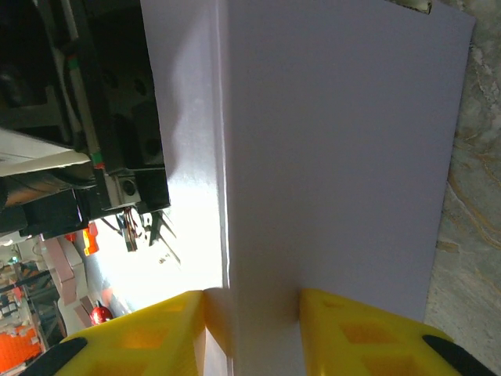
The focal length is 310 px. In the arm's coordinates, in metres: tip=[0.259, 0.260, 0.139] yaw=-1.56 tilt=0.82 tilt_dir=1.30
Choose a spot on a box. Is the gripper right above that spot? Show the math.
Box: pixel (337, 141)
Where the gripper would land: (255, 304)
Offset right in the image ≈ 0.007 m
Offset up in the image ≈ 0.048 m
Image right, in the arm's axes = (cos(yaw), sin(yaw)) = (cos(-1.56), sin(-1.56)) = (0.011, -1.000)
Image up, in the arm's axes = (-sin(yaw), cos(yaw)) = (1.000, 0.011)
Move = offset right × image right + offset up × image up = 0.007 × (0.011, -1.000) + 0.048 × (1.000, 0.011) = (0.048, -0.006) m
New position = tip + move = (0.259, 0.260) + (0.048, -0.006) = (0.307, 0.254) m
Length of the move = √(0.048² + (-0.006)²) = 0.048 m
Lined up (within 0.02 m)? 0.048 ≥ 0.02, so no
